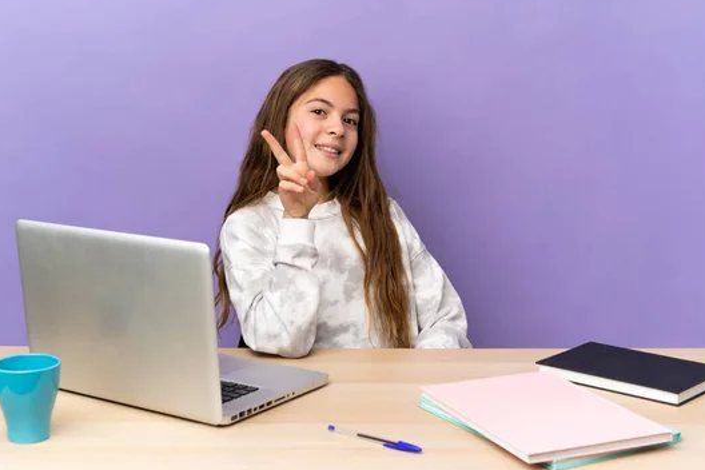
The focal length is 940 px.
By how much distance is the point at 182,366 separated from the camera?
119 cm

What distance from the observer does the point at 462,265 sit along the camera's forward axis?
262 cm

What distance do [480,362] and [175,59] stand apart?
1381 mm

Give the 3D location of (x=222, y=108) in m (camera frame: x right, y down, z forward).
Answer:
(-0.35, -0.34, 2.53)

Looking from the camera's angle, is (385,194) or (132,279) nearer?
(132,279)

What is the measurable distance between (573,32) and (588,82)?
0.45 ft

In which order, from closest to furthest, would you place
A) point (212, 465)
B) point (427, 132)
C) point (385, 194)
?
point (212, 465), point (385, 194), point (427, 132)

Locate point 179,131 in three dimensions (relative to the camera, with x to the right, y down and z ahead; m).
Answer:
(-0.47, -0.28, 2.54)

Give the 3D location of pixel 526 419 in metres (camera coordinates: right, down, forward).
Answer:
(0.21, 0.23, 1.16)

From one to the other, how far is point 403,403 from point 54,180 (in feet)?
5.22

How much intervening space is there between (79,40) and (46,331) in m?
1.37

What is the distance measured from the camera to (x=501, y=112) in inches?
100

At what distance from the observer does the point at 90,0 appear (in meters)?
2.50

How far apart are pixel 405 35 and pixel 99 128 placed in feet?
2.83

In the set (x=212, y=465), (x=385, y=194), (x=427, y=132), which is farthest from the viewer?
(x=427, y=132)

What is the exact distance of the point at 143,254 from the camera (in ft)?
3.90

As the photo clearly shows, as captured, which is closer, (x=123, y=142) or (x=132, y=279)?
(x=132, y=279)

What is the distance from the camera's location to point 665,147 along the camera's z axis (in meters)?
2.56

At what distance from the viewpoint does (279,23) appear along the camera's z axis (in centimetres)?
251

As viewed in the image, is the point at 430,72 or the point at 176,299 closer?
the point at 176,299

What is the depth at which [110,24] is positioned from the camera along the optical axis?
98.9 inches

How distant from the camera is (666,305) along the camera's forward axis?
2.62 meters

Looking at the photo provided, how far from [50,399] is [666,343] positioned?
6.43 feet
